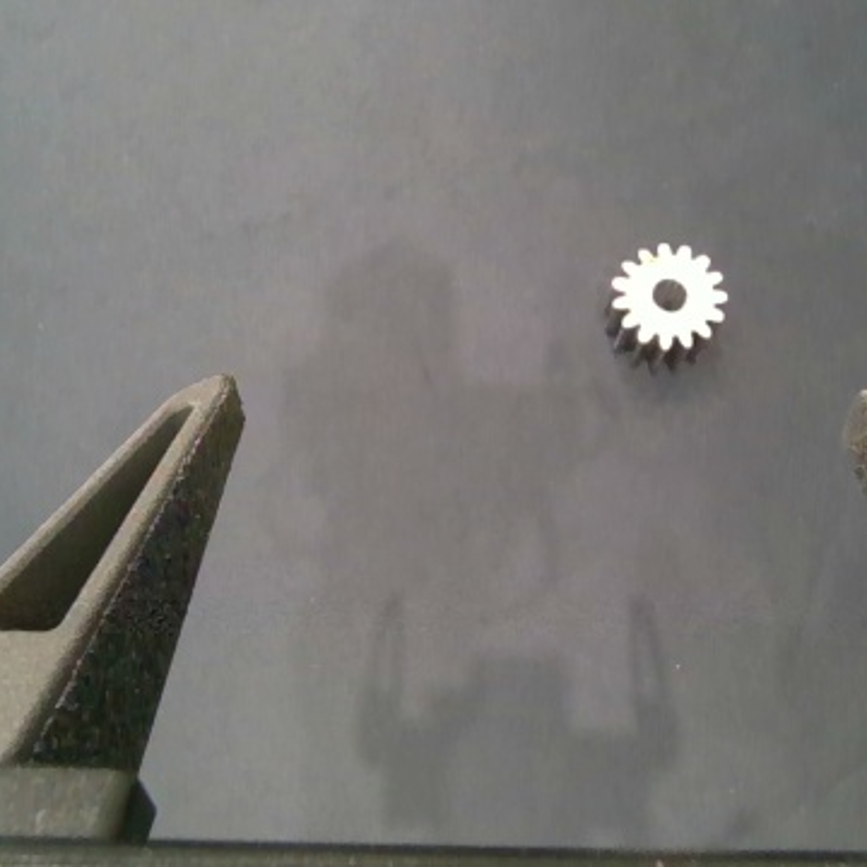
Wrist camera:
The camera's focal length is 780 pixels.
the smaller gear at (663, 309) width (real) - 5 cm
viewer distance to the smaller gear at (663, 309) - 37 cm
